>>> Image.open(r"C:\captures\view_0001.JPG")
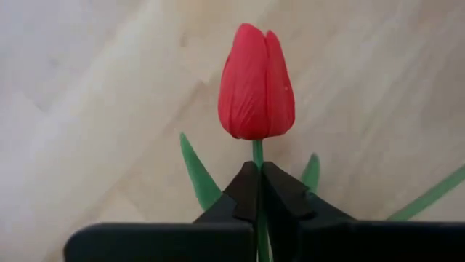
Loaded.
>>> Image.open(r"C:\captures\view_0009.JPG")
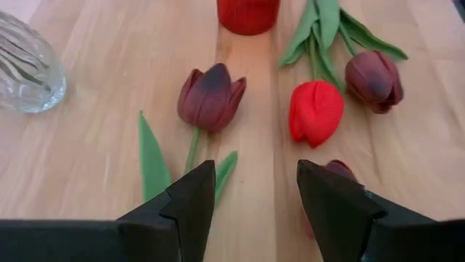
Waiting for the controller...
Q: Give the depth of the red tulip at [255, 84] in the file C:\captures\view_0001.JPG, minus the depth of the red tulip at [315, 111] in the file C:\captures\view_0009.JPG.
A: -59 mm
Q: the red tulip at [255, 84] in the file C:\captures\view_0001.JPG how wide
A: 30 mm
